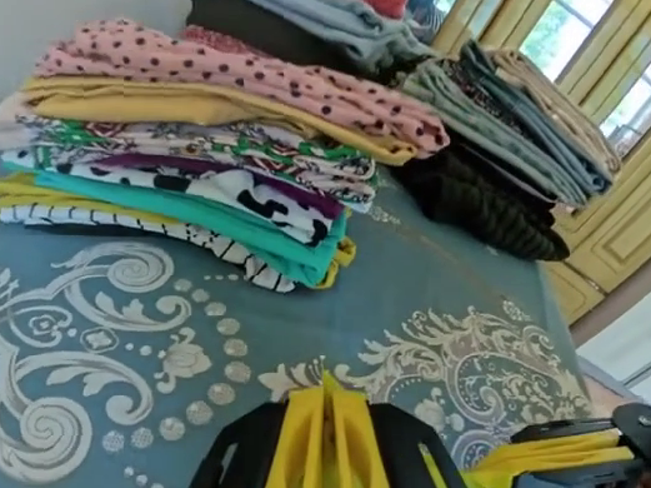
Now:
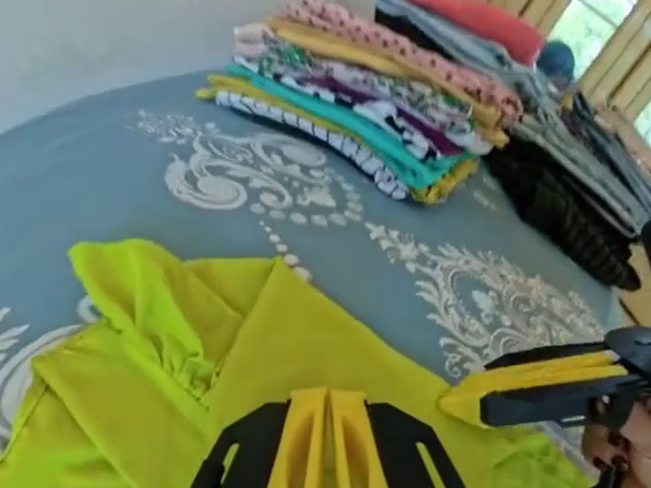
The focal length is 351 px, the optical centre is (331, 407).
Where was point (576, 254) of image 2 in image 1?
[497, 242]
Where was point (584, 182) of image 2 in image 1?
[492, 151]
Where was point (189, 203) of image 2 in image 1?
[23, 479]
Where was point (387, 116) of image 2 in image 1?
[242, 192]
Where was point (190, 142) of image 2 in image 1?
out of view
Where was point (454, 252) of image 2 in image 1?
[378, 350]
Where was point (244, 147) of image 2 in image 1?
[57, 303]
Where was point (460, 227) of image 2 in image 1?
[370, 292]
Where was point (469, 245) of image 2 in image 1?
[390, 323]
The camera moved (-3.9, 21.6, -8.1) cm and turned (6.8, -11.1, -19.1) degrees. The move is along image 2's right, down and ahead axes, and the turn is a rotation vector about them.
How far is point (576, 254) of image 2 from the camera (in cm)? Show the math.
Match in image 1: (497, 242)
Lens distortion: too large to triangulate
Depth by eye ≈ 59.0 cm
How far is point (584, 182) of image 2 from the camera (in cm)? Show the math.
Match in image 1: (492, 151)
Lens distortion: too large to triangulate
Depth by eye ≈ 53.8 cm
